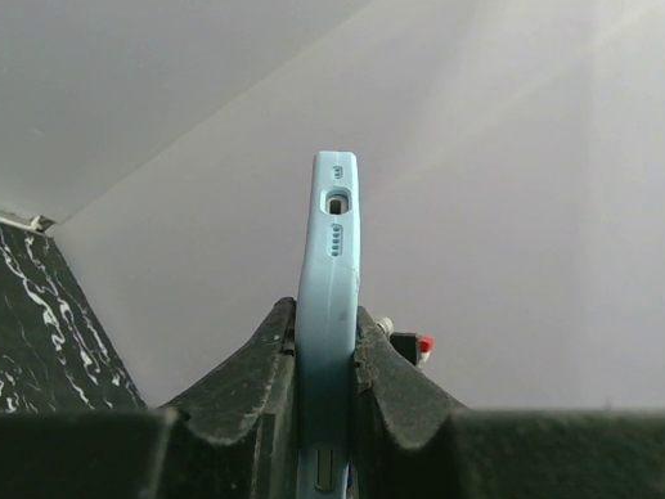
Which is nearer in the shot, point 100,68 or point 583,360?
point 100,68

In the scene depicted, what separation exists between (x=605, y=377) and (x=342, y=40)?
22.05 inches

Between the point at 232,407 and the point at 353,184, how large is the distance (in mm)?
69

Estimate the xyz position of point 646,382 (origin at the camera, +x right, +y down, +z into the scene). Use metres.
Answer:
(0.363, 0.154, 0.638)

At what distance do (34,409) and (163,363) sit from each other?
0.756 ft

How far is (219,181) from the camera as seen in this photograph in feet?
2.56

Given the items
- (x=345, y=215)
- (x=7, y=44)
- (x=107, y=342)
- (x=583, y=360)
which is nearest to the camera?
(x=345, y=215)

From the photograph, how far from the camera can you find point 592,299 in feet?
2.19

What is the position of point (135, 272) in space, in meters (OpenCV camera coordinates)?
(-0.272, 0.031, 0.770)

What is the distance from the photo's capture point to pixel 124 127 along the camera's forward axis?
718mm

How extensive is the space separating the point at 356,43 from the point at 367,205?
237mm

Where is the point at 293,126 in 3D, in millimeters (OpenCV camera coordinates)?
(-54, -172, 779)

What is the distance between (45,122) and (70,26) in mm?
132

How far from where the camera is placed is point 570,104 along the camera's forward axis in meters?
0.71

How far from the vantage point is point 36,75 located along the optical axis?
56.7cm

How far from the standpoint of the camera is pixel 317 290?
11.2 centimetres

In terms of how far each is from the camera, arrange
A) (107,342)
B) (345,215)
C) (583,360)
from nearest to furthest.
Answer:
(345,215), (583,360), (107,342)

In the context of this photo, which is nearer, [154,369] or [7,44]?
[7,44]

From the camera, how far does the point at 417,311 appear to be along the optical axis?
0.70 m

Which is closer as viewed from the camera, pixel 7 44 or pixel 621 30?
pixel 7 44

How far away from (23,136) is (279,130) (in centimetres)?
31.9

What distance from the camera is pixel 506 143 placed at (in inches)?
28.44

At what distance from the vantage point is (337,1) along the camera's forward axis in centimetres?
77.0
